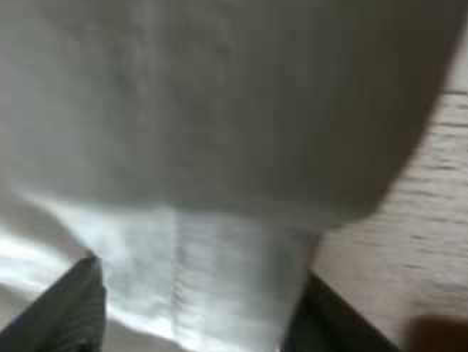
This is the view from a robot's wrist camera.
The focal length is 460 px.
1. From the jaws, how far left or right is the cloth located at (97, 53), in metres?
0.013 metres to the left
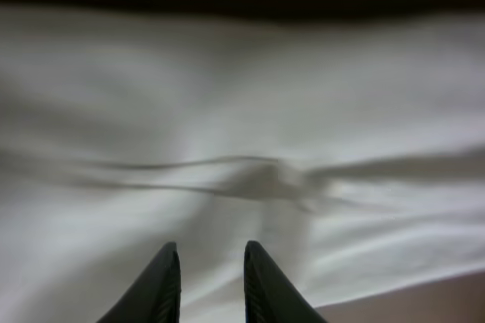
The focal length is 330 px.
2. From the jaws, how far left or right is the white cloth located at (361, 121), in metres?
0.067 metres to the right
